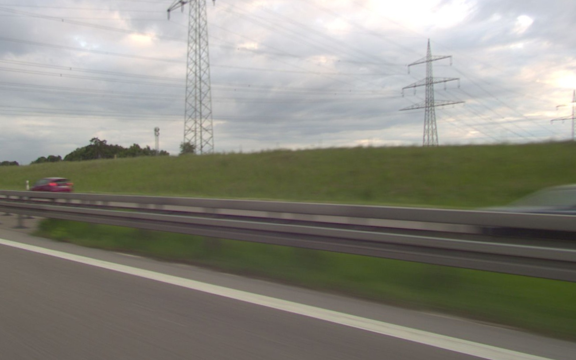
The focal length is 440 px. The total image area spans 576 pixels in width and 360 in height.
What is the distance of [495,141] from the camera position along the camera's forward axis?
32.1 meters

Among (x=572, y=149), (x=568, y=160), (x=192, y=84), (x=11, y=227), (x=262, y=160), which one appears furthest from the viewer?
(x=192, y=84)

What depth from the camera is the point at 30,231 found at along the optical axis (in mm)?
11609

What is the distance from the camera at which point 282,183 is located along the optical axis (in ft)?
104

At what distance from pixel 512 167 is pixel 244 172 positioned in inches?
754

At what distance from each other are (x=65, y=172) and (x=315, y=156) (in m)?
35.4

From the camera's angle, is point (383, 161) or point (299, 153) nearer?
point (383, 161)

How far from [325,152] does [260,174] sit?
6.52m

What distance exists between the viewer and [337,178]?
1206 inches

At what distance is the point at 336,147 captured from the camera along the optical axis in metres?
38.6

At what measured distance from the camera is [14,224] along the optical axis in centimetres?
1410

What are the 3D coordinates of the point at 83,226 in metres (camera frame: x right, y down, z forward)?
(-5.14, 1.16, 10.69)

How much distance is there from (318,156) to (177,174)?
1312 centimetres

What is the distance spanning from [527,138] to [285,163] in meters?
16.7

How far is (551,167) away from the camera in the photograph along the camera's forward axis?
24853 mm

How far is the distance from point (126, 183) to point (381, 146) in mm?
23480

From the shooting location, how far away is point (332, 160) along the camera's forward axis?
34.7 metres

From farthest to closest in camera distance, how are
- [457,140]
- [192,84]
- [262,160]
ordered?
[192,84]
[262,160]
[457,140]

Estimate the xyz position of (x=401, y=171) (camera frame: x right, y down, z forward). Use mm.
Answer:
(6987, -524, 28421)

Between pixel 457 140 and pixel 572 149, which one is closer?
pixel 572 149

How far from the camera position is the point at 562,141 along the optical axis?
1200 inches

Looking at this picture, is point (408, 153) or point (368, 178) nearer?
point (368, 178)

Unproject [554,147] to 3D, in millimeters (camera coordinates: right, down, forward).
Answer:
(16040, -1935, 28713)
